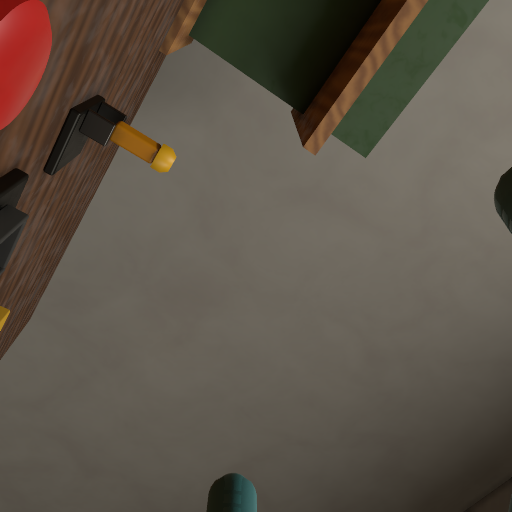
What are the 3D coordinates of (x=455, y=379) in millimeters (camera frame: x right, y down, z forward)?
(941, 582, 2154)

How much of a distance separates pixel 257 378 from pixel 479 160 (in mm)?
1320

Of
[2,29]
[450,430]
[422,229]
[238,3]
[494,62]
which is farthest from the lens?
[450,430]

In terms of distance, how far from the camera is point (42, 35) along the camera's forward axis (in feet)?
0.534

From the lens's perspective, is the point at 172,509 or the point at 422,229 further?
the point at 172,509

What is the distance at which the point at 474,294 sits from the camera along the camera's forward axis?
1.929m

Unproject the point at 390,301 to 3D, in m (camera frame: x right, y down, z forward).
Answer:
(0.573, 0.194, 1.946)

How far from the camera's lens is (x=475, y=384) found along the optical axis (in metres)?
2.169

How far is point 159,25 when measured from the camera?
683 mm

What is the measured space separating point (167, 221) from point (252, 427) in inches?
46.40

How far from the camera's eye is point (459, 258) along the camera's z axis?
1.848 m

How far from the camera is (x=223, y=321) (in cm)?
199.5

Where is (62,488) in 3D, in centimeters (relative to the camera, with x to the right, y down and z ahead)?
(-107.2, 128.8, 252.9)

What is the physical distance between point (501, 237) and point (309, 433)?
130.8 centimetres

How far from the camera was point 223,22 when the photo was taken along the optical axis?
957 millimetres

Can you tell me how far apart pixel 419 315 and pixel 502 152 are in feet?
2.416

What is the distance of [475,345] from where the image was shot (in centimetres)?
205.8

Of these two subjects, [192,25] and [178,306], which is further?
[178,306]

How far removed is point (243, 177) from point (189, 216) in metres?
0.262

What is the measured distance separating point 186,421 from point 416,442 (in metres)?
1.186

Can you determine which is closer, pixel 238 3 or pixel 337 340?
pixel 238 3

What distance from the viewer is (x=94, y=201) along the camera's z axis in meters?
1.731

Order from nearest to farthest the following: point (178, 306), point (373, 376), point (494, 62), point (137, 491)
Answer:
point (494, 62) → point (178, 306) → point (373, 376) → point (137, 491)
